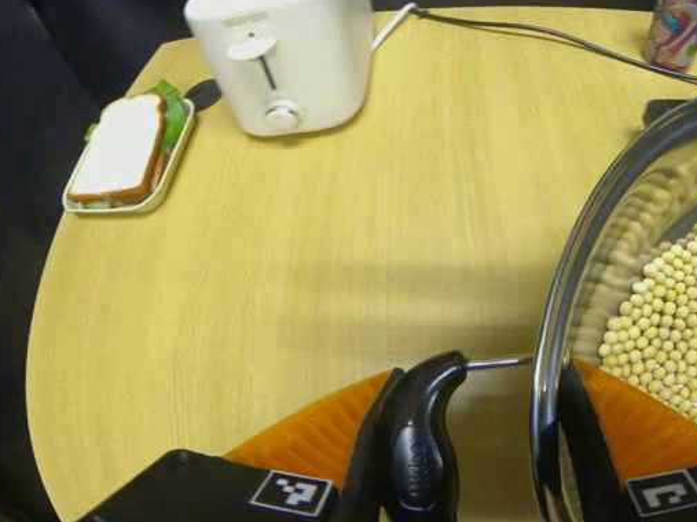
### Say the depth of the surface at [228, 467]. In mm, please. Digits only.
90

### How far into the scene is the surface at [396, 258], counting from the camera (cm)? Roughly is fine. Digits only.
24

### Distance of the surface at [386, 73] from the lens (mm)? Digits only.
312

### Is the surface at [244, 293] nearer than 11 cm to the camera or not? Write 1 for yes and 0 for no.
0

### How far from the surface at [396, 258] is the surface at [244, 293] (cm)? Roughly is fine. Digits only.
9

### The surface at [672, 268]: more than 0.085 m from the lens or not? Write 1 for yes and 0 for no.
1

